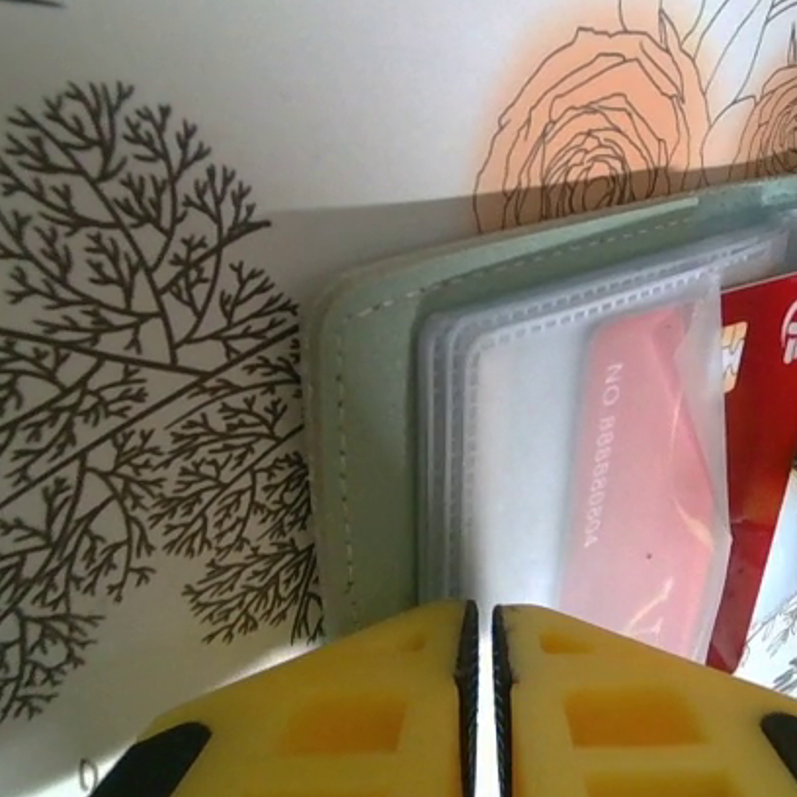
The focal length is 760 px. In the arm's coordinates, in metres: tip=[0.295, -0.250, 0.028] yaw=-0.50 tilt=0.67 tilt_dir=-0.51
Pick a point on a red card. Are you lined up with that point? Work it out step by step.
Red card: at (774, 319)
Going straight down, the gripper lands at: (421, 575)
Gap right in the picture ≈ 0.053 m
Gap up in the picture ≈ 0.029 m
Picture right, in the arm's axes = (cos(yaw), sin(yaw)) = (cos(-0.50), sin(-0.50)) = (0.878, -0.479)
Picture up, in the arm's axes = (-sin(yaw), cos(yaw)) = (0.479, 0.878)
Move = gap right × picture right + gap up × picture up = 0.053 × (0.878, -0.479) + 0.029 × (0.479, 0.878) = (0.060, 0.000) m
Target = tip + move = (0.295, -0.250) + (0.060, 0.000) = (0.355, -0.250) m
Length of the move = √(0.060² + 0.000²) = 0.060 m
Lined up (within 0.02 m)? 0.060 ≥ 0.02, so no
